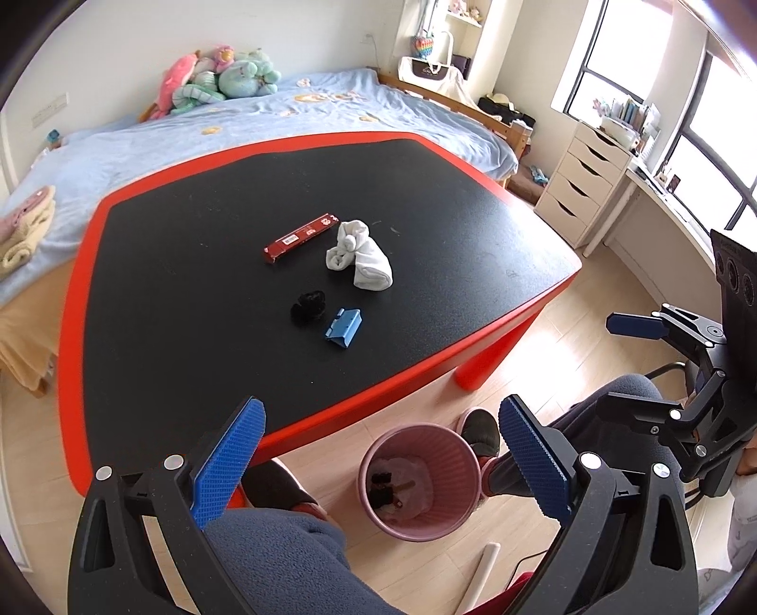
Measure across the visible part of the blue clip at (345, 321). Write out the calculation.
Actual size ≈ 3.4 cm
Opposite edges: (334, 343), (353, 309)
Apparent size = √((353 - 334)² + (343 - 309)²) = 39 px
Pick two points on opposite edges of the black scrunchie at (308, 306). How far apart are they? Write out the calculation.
Actual size ≈ 2.6 cm
Opposite edges: (304, 294), (312, 323)
Apparent size = √((312 - 304)² + (323 - 294)²) = 30 px
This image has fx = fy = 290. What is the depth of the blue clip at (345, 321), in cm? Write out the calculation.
Distance from the camera = focal length · actual size / apparent size = 290 · 3.4 / 39 = 25.3 cm
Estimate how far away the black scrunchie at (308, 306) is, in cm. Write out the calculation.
Distance from the camera = focal length · actual size / apparent size = 290 · 2.6 / 30 = 25.1 cm
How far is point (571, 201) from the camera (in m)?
1.266
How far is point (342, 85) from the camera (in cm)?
115.0
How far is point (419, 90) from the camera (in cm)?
111.8
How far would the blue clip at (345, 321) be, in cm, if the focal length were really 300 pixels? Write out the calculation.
Distance from the camera = focal length · actual size / apparent size = 300 · 3.4 / 39 = 26.2 cm
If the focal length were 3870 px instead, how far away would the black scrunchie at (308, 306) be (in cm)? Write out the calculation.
Distance from the camera = focal length · actual size / apparent size = 3870 · 2.6 / 30 = 335.4 cm
